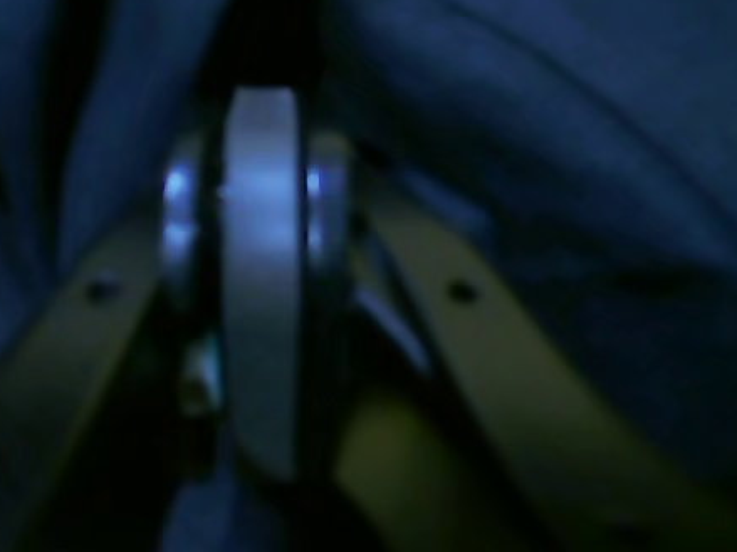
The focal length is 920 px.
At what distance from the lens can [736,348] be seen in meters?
0.133

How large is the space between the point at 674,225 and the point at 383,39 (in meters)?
0.048

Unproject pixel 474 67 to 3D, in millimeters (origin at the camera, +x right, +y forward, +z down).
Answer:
(14, 129, -29)

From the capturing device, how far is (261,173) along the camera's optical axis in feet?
0.300

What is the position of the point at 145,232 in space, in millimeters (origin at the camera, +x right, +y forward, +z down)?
(-24, 94, -5)

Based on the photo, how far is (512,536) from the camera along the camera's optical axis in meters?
0.066

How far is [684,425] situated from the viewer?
13.5cm

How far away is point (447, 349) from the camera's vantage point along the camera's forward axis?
78 millimetres

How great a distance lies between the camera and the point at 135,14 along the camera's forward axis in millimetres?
140

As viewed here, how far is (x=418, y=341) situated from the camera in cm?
8.3

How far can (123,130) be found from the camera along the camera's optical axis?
0.142 m

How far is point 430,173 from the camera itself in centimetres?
13.8

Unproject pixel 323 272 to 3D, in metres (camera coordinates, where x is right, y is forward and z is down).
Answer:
(-0.005, 0.093, 0.000)
